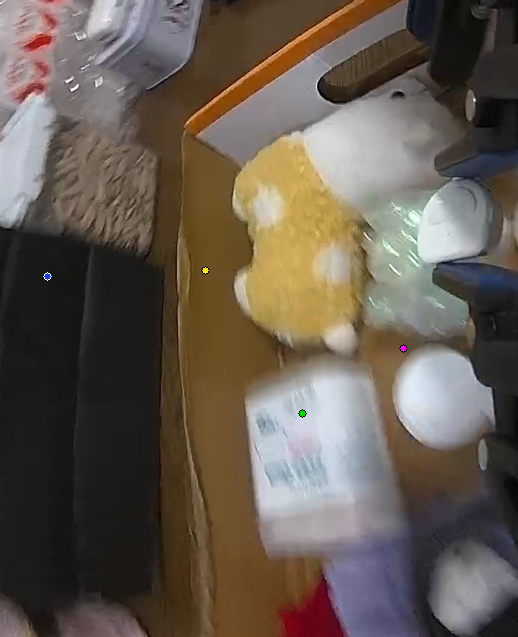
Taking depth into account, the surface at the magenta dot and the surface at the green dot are 2.2 inches apart.
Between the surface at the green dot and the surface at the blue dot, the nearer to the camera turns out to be the surface at the green dot.
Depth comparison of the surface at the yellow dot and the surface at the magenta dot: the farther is the surface at the yellow dot.
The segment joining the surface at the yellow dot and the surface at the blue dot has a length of 5.8 inches.
